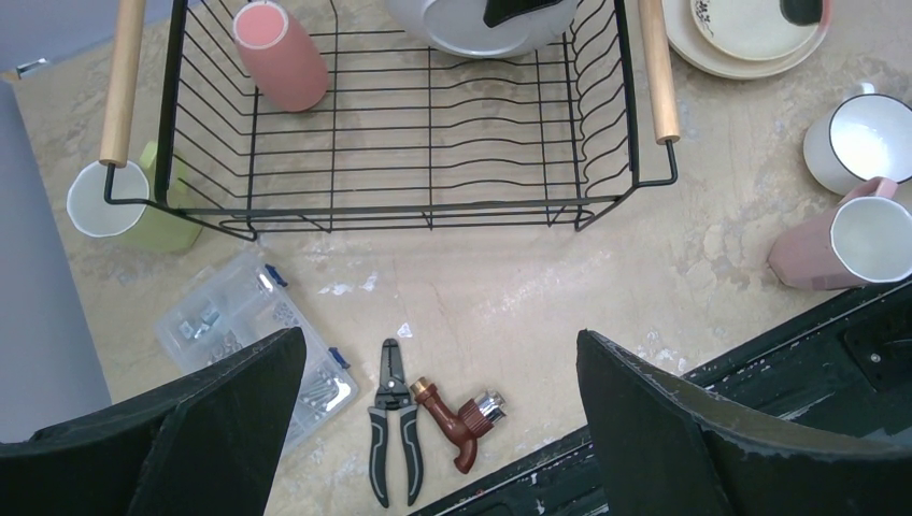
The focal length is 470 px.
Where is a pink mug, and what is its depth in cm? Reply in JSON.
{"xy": [283, 61], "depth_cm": 48.4}
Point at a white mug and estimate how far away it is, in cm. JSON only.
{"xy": [859, 139], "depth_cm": 50.8}
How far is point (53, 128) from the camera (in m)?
0.596
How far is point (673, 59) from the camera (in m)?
0.586
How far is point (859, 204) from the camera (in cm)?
43.5
